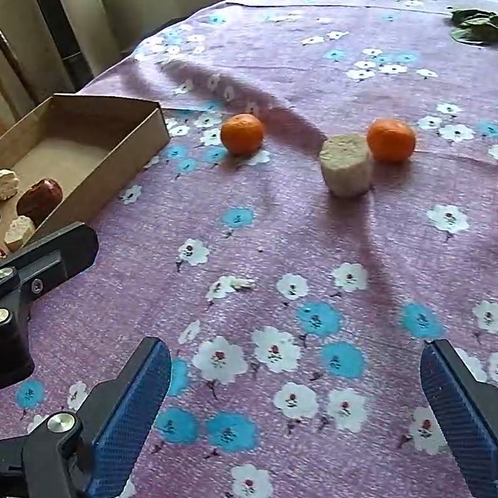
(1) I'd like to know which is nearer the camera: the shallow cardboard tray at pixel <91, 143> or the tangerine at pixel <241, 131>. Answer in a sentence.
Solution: In the comparison between the shallow cardboard tray at pixel <91, 143> and the tangerine at pixel <241, 131>, the closer to the camera is the tangerine.
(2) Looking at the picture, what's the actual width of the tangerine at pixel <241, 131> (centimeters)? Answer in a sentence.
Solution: A grasp on the tangerine at pixel <241, 131> requires a jaw opening of about 3.4 centimeters.
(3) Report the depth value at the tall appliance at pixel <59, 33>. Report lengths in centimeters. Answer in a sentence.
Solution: The tall appliance at pixel <59, 33> lies at roughly 148.8 centimeters from the camera.
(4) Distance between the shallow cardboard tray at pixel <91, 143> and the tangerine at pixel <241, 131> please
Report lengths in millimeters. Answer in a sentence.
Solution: Measured point to point, the shallow cardboard tray at pixel <91, 143> and the tangerine at pixel <241, 131> are 185 millimeters apart.
